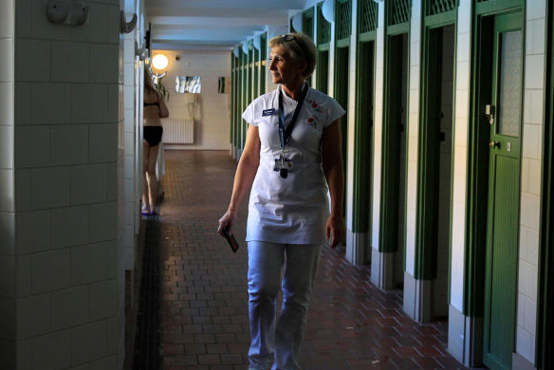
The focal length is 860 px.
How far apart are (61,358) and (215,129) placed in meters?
23.7

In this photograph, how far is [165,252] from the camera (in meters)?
8.49

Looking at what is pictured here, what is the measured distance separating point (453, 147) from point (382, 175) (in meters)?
1.91

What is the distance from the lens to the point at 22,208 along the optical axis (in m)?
3.24

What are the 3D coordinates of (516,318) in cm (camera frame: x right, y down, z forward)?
(123, 69, 447)

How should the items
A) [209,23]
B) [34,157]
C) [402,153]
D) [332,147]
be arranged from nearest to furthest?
[34,157] → [332,147] → [402,153] → [209,23]

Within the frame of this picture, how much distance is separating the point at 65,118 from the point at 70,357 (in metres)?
0.96

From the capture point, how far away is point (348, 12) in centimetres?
869

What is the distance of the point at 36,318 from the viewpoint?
3345 mm

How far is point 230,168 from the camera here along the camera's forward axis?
1931 cm

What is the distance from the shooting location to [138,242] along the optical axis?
339 inches

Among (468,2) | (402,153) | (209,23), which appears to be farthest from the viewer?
(209,23)

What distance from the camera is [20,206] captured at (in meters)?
3.24

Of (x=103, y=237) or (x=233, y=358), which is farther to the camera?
(x=233, y=358)

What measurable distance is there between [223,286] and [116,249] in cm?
341

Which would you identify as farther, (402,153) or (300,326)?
(402,153)

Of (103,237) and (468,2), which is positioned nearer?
(103,237)

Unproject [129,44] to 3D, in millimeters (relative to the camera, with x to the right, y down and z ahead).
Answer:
(-1014, -968, 5891)

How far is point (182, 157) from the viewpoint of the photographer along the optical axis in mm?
23204

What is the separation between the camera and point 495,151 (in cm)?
482

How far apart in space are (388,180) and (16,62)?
4468 mm

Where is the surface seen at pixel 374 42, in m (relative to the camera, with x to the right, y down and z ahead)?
(0.89, -1.31, 7.88)

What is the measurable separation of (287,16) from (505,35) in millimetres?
7717
